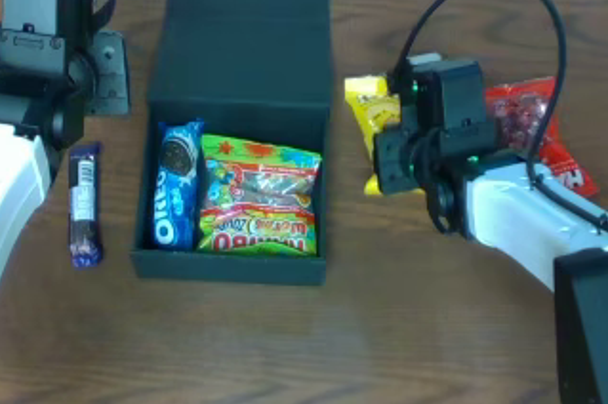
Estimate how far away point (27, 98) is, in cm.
55.3
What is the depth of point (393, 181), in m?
0.888
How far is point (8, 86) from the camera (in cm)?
55.8
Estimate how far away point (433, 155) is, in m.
0.802
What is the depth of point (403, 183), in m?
0.890
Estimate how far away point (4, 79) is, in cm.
56.2
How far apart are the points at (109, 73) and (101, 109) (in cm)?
3.1
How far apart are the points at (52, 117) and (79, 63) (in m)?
0.120
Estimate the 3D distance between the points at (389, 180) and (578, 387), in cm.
39.4
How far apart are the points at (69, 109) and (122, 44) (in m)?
0.161
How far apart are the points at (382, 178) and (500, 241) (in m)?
0.233
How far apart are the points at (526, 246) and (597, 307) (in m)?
0.124
